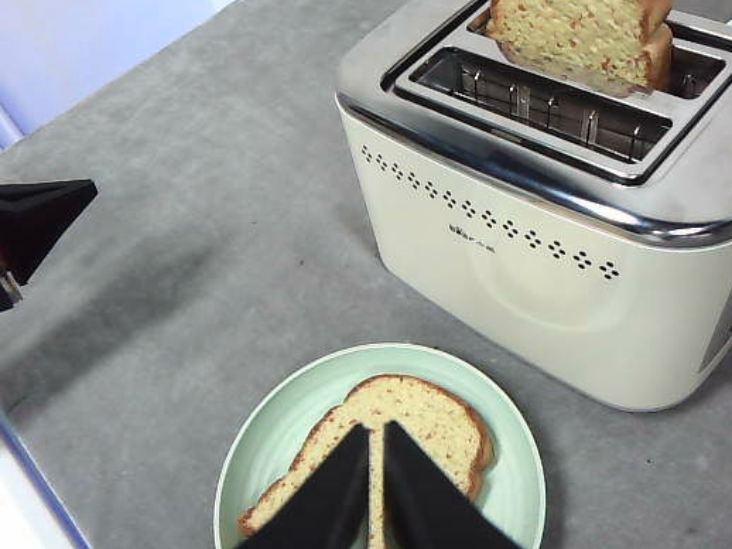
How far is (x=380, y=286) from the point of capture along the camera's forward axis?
0.512 meters

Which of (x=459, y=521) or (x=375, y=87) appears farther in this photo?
(x=375, y=87)

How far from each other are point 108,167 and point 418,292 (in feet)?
1.254

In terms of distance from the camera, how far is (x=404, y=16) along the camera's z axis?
40.8 centimetres

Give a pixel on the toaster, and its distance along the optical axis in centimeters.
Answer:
(532, 249), 33.0 centimeters

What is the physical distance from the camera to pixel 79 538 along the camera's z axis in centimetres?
43.7

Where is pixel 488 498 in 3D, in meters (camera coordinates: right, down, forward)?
(0.075, 0.137, 0.386)

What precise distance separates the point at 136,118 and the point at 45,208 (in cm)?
31.9

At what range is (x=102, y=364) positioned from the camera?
0.517 metres

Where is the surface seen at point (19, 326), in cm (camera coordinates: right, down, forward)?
(-30.3, 4.5, 56.3)

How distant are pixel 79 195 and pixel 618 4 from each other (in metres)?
0.365

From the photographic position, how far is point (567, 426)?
0.410m

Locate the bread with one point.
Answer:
(407, 420)

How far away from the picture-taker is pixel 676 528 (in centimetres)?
35.9

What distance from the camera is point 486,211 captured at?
1.102 ft

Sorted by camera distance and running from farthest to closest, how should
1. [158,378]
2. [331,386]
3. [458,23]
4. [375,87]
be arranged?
[158,378] > [331,386] > [458,23] > [375,87]

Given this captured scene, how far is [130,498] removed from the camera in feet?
1.440

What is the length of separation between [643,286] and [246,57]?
60.2cm

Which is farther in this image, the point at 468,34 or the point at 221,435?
the point at 221,435
